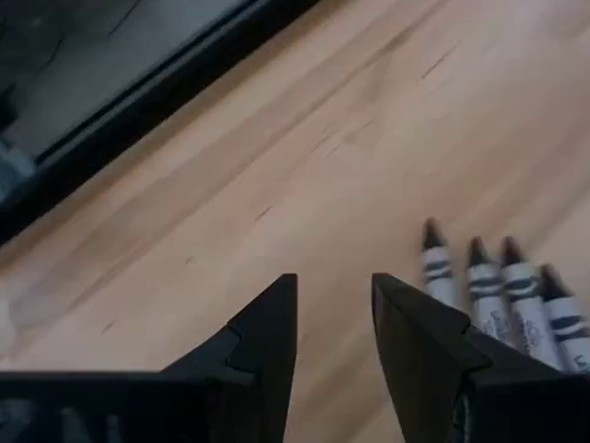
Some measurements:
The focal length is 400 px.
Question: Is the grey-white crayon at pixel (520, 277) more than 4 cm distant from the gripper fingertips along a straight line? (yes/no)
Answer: yes

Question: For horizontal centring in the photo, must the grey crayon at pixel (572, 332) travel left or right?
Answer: left

